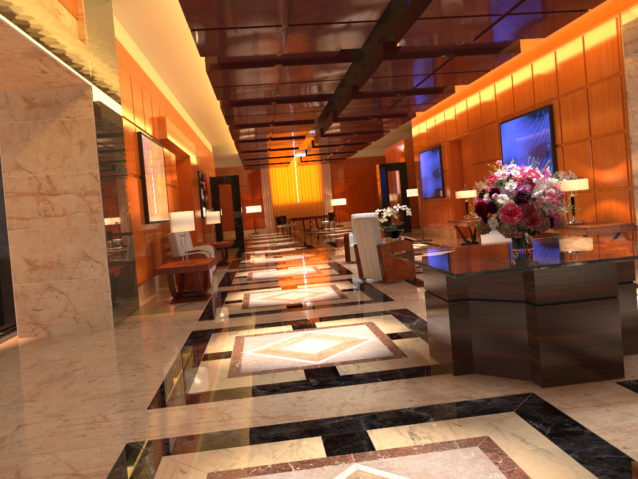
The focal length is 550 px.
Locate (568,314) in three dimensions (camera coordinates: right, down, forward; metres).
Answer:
(1.48, 0.57, 3.27)

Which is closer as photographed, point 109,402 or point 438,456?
point 438,456

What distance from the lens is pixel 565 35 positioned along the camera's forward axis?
8.92 metres

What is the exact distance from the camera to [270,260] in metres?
13.2

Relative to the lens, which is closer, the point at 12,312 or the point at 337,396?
the point at 337,396

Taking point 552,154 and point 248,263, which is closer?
point 552,154

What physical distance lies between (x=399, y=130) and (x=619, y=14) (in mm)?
16471

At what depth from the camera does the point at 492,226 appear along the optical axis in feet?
12.5

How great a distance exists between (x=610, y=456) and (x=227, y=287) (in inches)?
282

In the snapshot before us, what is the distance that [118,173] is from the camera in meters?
7.04

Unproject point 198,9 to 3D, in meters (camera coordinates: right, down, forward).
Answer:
(-1.23, -2.12, 5.61)

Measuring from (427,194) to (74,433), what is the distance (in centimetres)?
1449

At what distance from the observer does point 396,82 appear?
9934mm

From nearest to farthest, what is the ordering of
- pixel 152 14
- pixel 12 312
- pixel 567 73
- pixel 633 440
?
pixel 633 440
pixel 12 312
pixel 152 14
pixel 567 73

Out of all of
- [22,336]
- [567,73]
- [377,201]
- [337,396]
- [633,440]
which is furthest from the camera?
[377,201]

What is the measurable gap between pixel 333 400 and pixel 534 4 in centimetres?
521

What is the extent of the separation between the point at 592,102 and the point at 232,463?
785 centimetres

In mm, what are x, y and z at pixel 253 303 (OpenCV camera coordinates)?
(-844, 1114, 7158)

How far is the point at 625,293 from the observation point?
3.73m

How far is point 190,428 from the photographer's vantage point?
309cm

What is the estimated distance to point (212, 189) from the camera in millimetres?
18880

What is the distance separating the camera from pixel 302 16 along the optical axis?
6092 millimetres

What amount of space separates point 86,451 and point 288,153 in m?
18.3
